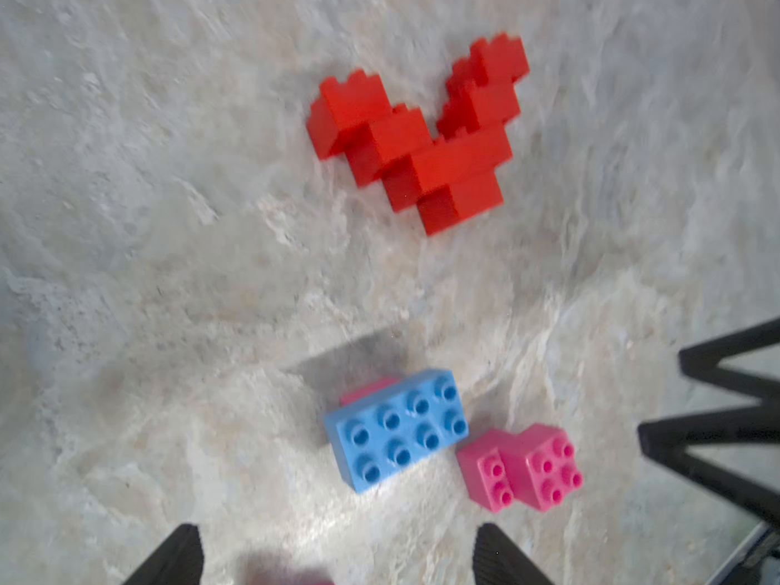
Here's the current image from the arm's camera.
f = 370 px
1. Figure out the distance from the fingertips to the outermost pink brick at pixel (522, 466). I need it in centimeters. Return JSON.
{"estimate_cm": 14.5}
2. Figure out the distance from the fingertips to the blue studded plastic brick at pixel (408, 420). I need it in centimeters. Return JSON.
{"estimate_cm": 8.3}
